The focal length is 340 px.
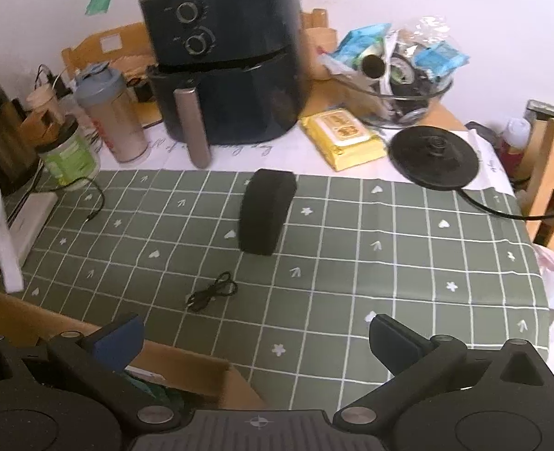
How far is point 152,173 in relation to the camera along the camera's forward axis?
569 mm

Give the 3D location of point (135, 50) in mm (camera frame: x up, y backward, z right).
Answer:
(499, -834, -394)

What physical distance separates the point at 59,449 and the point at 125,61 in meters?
0.957

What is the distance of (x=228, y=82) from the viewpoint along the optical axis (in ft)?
1.559

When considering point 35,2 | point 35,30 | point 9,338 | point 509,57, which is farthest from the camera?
point 35,30

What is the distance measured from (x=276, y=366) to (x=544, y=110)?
2.927 feet

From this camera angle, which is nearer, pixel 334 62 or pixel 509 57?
pixel 334 62

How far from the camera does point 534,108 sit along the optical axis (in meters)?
0.675

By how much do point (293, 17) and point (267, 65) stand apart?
4.49 inches

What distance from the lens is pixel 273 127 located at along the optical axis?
0.555m

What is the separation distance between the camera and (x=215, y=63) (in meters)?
0.486

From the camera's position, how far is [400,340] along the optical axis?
0.340ft

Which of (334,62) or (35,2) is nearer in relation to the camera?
(334,62)

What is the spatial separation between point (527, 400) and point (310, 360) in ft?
1.018

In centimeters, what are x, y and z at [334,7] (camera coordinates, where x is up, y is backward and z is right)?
(49.1, -66.3, 13.6)

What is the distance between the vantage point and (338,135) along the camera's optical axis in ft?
1.688

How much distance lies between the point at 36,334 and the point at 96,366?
310 millimetres

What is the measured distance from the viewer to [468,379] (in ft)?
0.239

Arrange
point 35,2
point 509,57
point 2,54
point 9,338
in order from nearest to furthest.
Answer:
point 9,338 < point 509,57 < point 35,2 < point 2,54

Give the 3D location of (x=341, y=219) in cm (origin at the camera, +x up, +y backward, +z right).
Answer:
(0.8, -45.8, 8.6)

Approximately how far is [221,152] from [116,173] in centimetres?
20.2

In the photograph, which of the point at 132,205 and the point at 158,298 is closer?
the point at 158,298

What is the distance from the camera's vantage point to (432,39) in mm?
530
